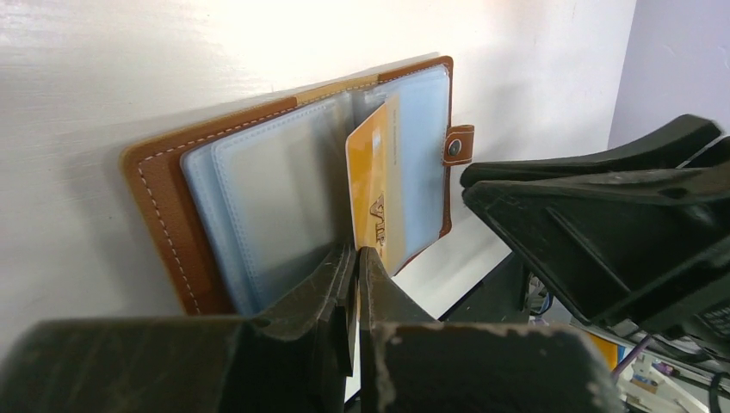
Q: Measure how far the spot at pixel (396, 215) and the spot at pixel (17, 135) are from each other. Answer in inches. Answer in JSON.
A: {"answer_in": 5.2}
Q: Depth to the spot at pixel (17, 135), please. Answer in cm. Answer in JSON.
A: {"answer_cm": 8.0}
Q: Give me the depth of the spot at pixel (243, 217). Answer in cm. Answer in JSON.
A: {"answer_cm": 11.6}
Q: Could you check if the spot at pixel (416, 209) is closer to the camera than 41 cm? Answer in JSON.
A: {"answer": true}
